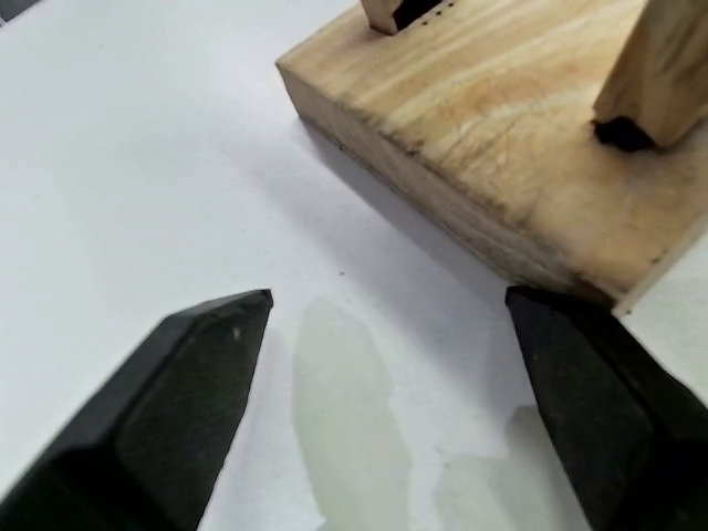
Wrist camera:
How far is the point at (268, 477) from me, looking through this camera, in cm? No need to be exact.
9cm
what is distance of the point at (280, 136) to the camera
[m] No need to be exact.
0.16m
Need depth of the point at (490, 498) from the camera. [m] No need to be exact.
0.08m
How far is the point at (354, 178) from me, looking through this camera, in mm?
141mm
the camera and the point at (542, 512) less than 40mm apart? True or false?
False
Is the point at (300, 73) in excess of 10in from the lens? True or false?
False
